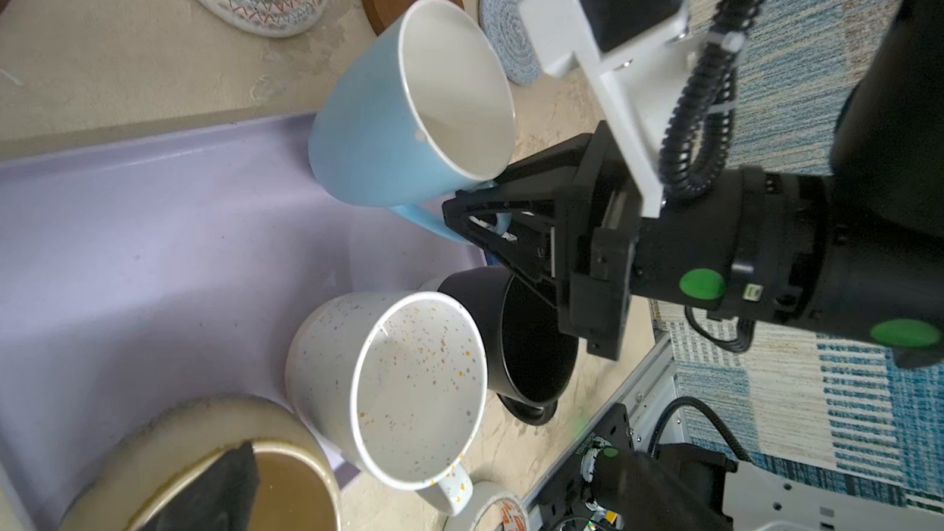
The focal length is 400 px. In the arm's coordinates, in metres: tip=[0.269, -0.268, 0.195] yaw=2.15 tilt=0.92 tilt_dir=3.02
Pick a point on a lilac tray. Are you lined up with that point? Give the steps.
Lilac tray: at (104, 246)
Going straight down, the gripper lands at: (267, 407)
Offset right in the image: about -0.061 m
Offset up in the image: about 0.069 m
Image right, in the arm's axes = (cos(yaw), sin(yaw)) = (cos(2.15), sin(2.15)) = (-0.547, 0.837)
Image up, in the arm's axes = (-sin(yaw), cos(yaw)) = (-0.837, -0.547)
Move = offset right * image right + offset up * image up = -0.061 * (-0.547, 0.837) + 0.069 * (-0.837, -0.547) = (-0.024, -0.089) m
Goal = tip + move = (0.269, -0.268) + (-0.024, -0.089) = (0.245, -0.357) m
Length of the move = sqrt((-0.024)^2 + (-0.089)^2) = 0.092 m
Lined up (within 0.02 m)? 0.092 >= 0.02, so no
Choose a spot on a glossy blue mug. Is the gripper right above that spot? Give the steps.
Glossy blue mug: at (370, 136)
Going straight down, the gripper lands at: (267, 407)
Offset right in the image: about 0.027 m
Offset up in the image: about 0.115 m
Image right, in the arm's axes = (cos(yaw), sin(yaw)) = (cos(2.15), sin(2.15)) = (-0.547, 0.837)
Image up, in the arm's axes = (-sin(yaw), cos(yaw)) = (-0.837, -0.547)
Move = offset right * image right + offset up * image up = 0.027 * (-0.547, 0.837) + 0.115 * (-0.837, -0.547) = (-0.111, -0.040) m
Goal = tip + move = (0.269, -0.268) + (-0.111, -0.040) = (0.158, -0.308) m
Length of the move = sqrt((-0.111)^2 + (-0.040)^2) = 0.118 m
Lined up (within 0.02 m)? 0.118 >= 0.02, so no
